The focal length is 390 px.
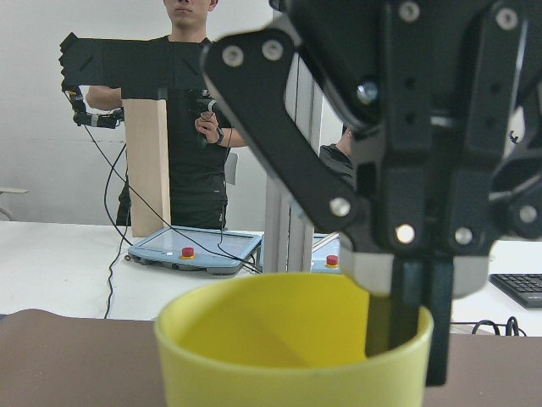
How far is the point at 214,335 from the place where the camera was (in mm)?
143

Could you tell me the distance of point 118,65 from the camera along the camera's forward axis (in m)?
1.049

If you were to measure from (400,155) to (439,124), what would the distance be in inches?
0.69

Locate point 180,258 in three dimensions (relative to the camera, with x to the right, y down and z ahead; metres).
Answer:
(-0.220, 0.127, 0.958)

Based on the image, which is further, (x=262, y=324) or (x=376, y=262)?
(x=262, y=324)

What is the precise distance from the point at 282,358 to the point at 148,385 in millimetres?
343

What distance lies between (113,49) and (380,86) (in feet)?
3.592

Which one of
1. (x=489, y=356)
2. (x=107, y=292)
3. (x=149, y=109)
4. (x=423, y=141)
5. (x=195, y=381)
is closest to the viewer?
(x=195, y=381)

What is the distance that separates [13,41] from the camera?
7.351 ft

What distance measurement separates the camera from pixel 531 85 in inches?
4.81

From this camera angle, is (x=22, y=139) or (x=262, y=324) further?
(x=22, y=139)

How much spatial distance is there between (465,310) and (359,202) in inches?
32.35

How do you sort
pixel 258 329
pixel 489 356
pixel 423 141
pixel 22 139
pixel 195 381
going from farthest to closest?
pixel 22 139, pixel 489 356, pixel 258 329, pixel 423 141, pixel 195 381

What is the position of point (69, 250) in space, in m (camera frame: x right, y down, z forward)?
(-0.543, 0.121, 1.060)

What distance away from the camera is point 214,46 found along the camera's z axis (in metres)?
0.114

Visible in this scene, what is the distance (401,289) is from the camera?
12.6 cm

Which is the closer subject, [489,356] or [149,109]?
[489,356]

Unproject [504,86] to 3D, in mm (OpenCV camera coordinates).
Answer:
(69, -35, 116)

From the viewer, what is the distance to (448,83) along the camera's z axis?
0.119 meters

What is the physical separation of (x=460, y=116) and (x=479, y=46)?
20 mm

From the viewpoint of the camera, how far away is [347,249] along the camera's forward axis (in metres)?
0.129

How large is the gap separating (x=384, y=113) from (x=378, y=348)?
0.071 meters

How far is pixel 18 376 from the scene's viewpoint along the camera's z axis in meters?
0.442
